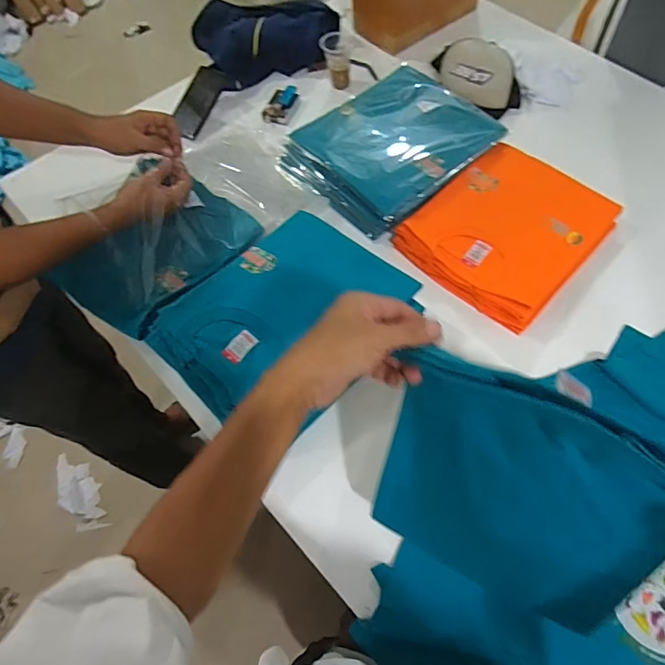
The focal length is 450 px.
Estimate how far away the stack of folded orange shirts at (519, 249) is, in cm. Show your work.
Edge pixels: (556, 169), (449, 292)
True span: about 30.4 cm
Span in pixels = sqrt((556 - 449)^2 + (292 - 169)^2) = 163 px
Distance = focal length * true span / span in pixels = 450 * 30.4 / 163 = 83.9 cm
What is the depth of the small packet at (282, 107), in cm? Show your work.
Edge pixels: (291, 85), (273, 123)
True span: about 9.4 cm
Span in pixels = sqrt((291 - 273)^2 + (123 - 85)^2) = 42 px
Distance = focal length * true span / span in pixels = 450 * 9.4 / 42 = 100.7 cm
